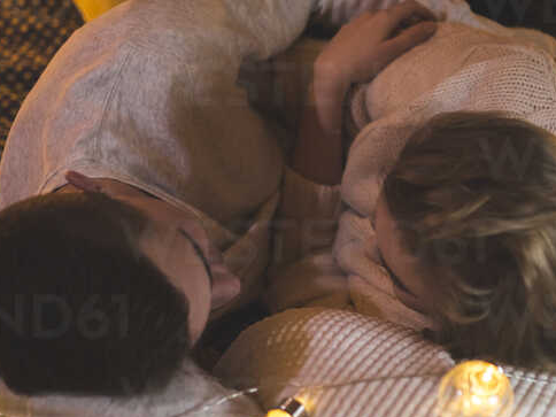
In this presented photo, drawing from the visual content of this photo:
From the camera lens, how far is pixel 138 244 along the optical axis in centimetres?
102

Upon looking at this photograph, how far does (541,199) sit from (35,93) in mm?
649

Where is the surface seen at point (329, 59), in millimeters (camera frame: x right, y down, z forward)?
(66, -191, 1530)

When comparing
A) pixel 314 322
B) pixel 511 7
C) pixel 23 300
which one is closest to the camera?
pixel 23 300

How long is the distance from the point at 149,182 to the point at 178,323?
0.31m

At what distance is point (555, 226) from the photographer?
3.61ft

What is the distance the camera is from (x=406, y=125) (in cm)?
136

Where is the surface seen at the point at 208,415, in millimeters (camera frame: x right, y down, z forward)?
(-63, 189, 1076)

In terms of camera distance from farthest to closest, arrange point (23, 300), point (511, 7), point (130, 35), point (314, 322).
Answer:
point (511, 7), point (130, 35), point (314, 322), point (23, 300)

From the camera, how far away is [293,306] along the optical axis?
4.60 feet

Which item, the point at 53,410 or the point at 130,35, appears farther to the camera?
the point at 130,35

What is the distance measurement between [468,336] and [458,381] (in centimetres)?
8

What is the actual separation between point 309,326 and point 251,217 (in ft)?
1.07

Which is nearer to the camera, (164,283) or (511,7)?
(164,283)

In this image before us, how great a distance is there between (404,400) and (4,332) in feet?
1.17

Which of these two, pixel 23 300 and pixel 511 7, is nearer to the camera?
pixel 23 300

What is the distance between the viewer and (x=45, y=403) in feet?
3.49

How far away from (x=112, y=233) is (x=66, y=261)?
0.05 metres

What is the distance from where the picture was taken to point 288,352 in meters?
1.16

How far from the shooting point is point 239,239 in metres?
1.42

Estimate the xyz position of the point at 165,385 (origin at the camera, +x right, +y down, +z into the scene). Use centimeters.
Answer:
(-10, 16, 105)

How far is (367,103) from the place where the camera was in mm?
1506

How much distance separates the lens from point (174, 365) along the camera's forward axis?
104cm
